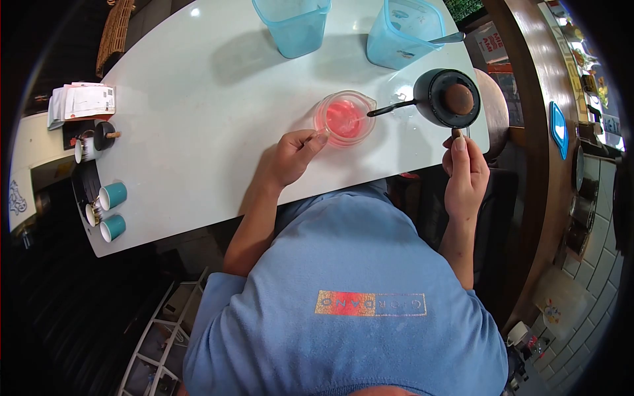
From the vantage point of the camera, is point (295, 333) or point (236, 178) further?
point (236, 178)

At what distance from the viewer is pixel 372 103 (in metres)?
0.271

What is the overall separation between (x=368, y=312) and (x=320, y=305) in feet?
0.143

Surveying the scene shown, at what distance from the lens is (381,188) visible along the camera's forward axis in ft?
2.000

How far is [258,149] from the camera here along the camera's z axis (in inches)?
14.51

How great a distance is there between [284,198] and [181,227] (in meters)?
0.273

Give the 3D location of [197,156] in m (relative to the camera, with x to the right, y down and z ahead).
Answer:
(-0.258, -0.100, 0.364)

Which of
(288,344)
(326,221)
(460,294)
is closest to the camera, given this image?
(288,344)

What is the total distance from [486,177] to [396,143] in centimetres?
21.1

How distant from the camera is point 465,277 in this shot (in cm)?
26.6

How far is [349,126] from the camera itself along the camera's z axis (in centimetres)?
35.9

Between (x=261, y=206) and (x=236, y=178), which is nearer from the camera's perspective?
(x=261, y=206)

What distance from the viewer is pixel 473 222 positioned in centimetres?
22.4

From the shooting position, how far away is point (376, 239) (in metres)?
0.257

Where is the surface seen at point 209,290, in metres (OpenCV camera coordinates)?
(-0.185, 0.144, 0.280)

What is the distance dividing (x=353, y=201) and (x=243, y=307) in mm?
239

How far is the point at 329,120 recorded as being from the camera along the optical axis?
0.349 m

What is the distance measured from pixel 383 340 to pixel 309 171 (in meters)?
0.318

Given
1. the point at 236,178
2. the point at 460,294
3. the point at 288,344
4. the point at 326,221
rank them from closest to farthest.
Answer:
1. the point at 288,344
2. the point at 460,294
3. the point at 326,221
4. the point at 236,178

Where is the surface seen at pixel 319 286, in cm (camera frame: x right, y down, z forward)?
(0.0, 8.0, 18.6)

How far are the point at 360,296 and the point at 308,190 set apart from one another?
26.4 centimetres

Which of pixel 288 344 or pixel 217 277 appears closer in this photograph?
pixel 288 344

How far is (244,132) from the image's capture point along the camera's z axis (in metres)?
0.355
